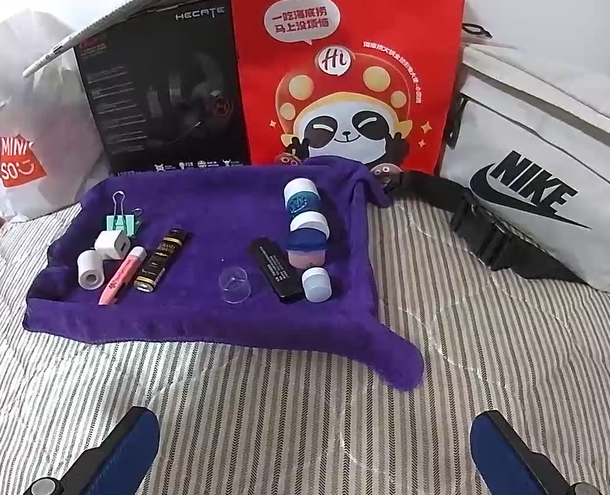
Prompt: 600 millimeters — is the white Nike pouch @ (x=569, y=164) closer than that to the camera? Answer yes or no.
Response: Yes.

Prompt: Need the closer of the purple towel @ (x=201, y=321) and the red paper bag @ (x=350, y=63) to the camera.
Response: The purple towel.

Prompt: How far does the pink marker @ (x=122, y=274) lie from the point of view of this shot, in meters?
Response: 0.333 meters.

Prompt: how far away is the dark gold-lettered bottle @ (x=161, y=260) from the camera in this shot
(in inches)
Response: 13.6 inches.

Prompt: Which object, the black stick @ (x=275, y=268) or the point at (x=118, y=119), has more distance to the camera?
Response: The point at (x=118, y=119).

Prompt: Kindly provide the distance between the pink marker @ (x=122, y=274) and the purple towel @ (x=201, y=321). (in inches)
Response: 4.9 inches.

